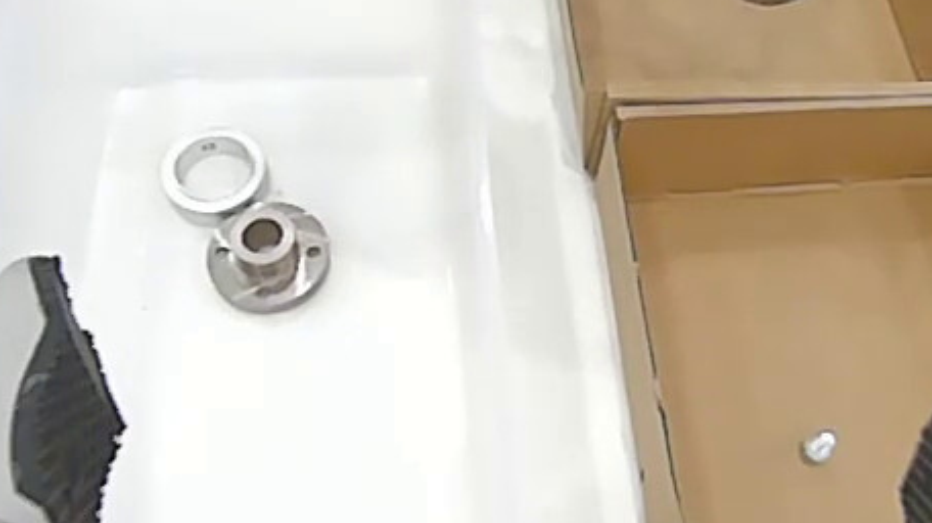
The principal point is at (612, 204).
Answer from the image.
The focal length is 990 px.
Operator: where is the metal flanged hub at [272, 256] relative to the camera? answer as x, y, z in cm, using x right, y down, z forward.
Robot: (-13.8, 2.2, 44.3)
